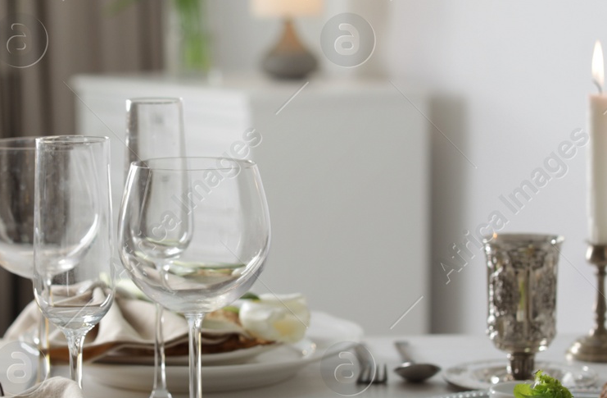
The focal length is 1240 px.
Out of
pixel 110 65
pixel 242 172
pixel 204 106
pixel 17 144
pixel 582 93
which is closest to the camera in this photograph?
pixel 242 172

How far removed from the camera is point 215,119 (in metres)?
3.01

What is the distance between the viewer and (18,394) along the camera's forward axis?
0.99 m

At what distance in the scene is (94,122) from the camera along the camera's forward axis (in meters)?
3.63

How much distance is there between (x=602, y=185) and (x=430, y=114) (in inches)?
71.5

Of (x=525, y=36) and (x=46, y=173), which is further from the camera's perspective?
(x=525, y=36)

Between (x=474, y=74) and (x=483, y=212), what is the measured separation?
32 centimetres

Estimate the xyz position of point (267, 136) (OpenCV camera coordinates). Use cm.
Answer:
(-8, -14, 287)

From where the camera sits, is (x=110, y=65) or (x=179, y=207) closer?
(x=179, y=207)

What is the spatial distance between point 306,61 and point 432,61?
0.33 m

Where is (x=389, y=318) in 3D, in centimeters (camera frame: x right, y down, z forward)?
(21, 29, 301)

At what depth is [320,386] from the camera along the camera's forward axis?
117cm

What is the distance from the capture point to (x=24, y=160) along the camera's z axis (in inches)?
41.3

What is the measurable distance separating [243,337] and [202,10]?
2481mm

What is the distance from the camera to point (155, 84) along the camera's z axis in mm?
3233

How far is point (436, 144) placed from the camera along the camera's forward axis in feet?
10.2

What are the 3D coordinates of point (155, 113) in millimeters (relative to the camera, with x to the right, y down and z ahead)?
(-140, -80, 1157)

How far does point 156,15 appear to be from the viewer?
4.20 metres

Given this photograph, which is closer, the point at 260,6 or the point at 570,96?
the point at 570,96

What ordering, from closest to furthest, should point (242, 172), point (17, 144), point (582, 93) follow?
point (242, 172) < point (17, 144) < point (582, 93)

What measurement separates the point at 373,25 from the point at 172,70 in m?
0.77

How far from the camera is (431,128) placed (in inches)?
122

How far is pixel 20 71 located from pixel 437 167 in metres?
1.52
